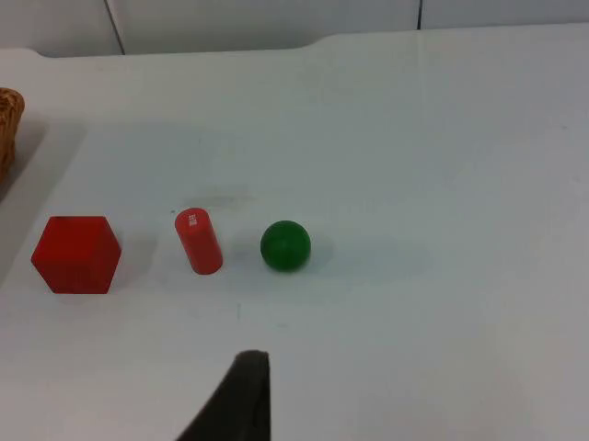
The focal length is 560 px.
- far object the spot at pixel (222, 292) vs the spot at pixel (242, 37): the spot at pixel (242, 37)
- camera-to-spot at pixel (432, 164) distance: 558mm
- viewer distance to the spot at pixel (378, 133): 595mm
- the spot at pixel (522, 226) depth estimate: 498mm
- the spot at pixel (358, 156) camera distance: 576mm
- the spot at pixel (125, 356) z distance from camera: 445mm
